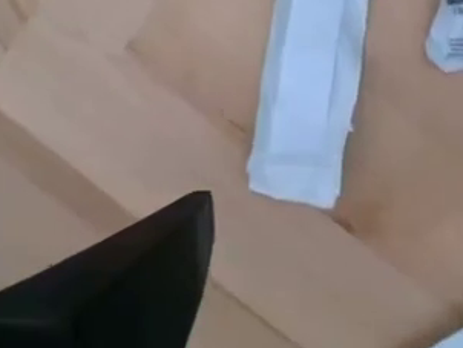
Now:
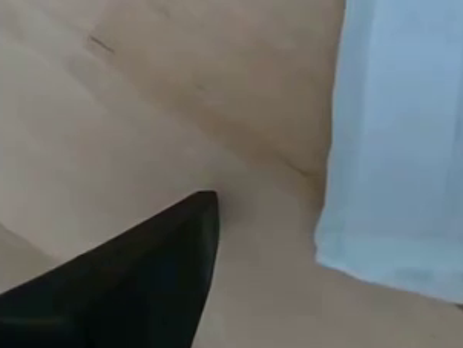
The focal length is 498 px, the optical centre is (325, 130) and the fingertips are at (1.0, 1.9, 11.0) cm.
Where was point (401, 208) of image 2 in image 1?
[297, 149]
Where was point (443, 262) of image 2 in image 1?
[321, 183]
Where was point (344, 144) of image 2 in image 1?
[265, 109]
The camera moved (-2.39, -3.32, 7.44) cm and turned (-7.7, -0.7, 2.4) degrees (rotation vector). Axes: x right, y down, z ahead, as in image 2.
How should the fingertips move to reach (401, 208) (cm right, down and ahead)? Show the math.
In image 1: (297, 149)
Lens distortion: small
Without the rotation = (297, 149) rotated by (7.7, 0.7, -2.4) degrees = (302, 83)
Disparity in y = 83 - 208 = -125 px
Pixels from centre = 83 - 130 = -47 px
Depth = (focal length · move down - pixels from centre · move ahead) / disparity = (498 · (-3.32) - (-47) · 7.44) / (-125) = (-1653.36 - (-349.68)) / (-125) = -1303.68 / (-125) = 10.4 cm
Right of the camera = (x - centre x) · depth / focal length = (401 - 325) · 10.4 / 498 = 1.6 cm
Down from the camera = (y - centre y) · depth / focal length = (208 - 130) · 10.4 / 498 = 1.6 cm
From the fingertips = (right, down, depth) - fingertips = (1.6, 1.6, 10.4) - (1.0, 1.9, 11.0) = (0.6, -0.3, -0.6) cm
Would the fingertips close on that exact spot? yes
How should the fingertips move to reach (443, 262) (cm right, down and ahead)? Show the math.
In image 1: (321, 183)
Lens distortion: small
Without the rotation = (321, 183) rotated by (7.7, 0.7, -2.4) degrees = (328, 116)
Disparity in y = 116 - 262 = -146 px
Pixels from centre = 116 - 130 = -14 px
Depth = (focal length · move down - pixels from centre · move ahead) / disparity = (498 · (-3.32) - (-14) · 7.44) / (-146) = (-1653.36 - (-104.16)) / (-146) = -1549.2 / (-146) = 10.6 cm
Right of the camera = (x - centre x) · depth / focal length = (443 - 325) · 10.6 / 498 = 2.5 cm
Down from the camera = (y - centre y) · depth / focal length = (262 - 130) · 10.6 / 498 = 2.8 cm
From the fingertips = (right, down, depth) - fingertips = (2.5, 2.8, 10.6) - (1.0, 1.9, 11.0) = (1.5, 0.9, -0.4) cm
Would the fingertips close on that exact spot? yes
